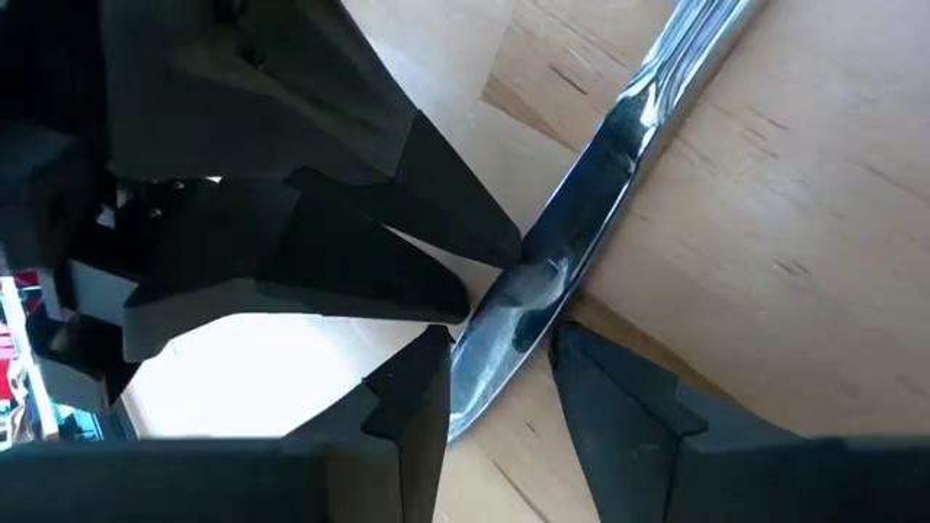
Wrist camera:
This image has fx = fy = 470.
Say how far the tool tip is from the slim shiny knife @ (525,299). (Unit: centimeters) 1.3cm
